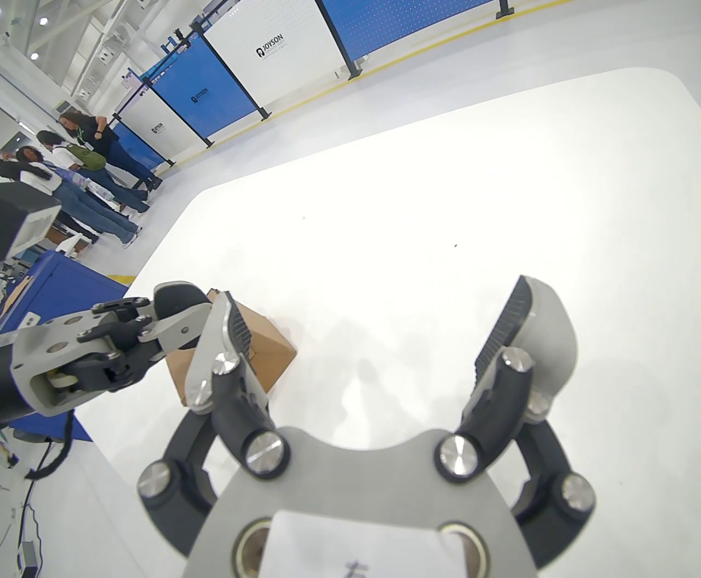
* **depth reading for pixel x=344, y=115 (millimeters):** 2471
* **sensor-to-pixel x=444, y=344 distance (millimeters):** 219
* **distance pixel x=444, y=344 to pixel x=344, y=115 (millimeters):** 2774
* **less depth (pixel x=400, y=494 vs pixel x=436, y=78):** pixel x=400, y=494
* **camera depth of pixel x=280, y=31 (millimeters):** 2806
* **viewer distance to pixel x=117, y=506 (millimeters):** 1057
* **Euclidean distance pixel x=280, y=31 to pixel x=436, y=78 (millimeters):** 2108
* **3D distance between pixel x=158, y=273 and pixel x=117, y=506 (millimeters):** 1340
